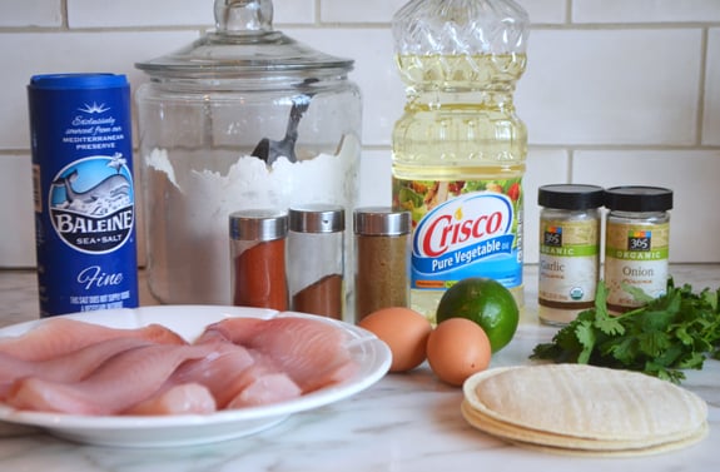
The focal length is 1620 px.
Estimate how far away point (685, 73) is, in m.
1.51
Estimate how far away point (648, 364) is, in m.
1.18
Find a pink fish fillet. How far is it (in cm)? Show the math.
Position in the image: (107, 382)
Opposite edges: (6, 402), (207, 354)
Size in the image = sqrt((207 - 6)^2 + (402 - 354)^2) = 207 px
Actual size ≈ 13.3 cm
Depth = focal length * actual size / size in the image = 1620 * 13.3 / 207 = 104.1 cm
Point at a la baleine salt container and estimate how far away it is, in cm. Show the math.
Position in the image: (83, 192)
Opposite edges: (78, 74), (88, 309)
Size in the image = sqrt((88 - 78)^2 + (309 - 74)^2) = 235 px
Actual size ≈ 17.8 cm
Depth = focal length * actual size / size in the image = 1620 * 17.8 / 235 = 122.7 cm
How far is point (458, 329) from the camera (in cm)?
117.0
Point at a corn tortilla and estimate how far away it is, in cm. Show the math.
Position in the image: (585, 410)
Opposite edges: (465, 400), (705, 420)
Size in the image = sqrt((705 - 465)^2 + (420 - 400)^2) = 241 px
Actual size ≈ 15.9 cm
Depth = focal length * actual size / size in the image = 1620 * 15.9 / 241 = 106.9 cm
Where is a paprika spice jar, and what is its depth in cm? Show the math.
Position in the image: (259, 258)
Opposite edges: (257, 209), (261, 307)
Size in the image = sqrt((261 - 257)^2 + (307 - 209)^2) = 98 px
Actual size ≈ 7.6 cm
Depth = focal length * actual size / size in the image = 1620 * 7.6 / 98 = 125.6 cm
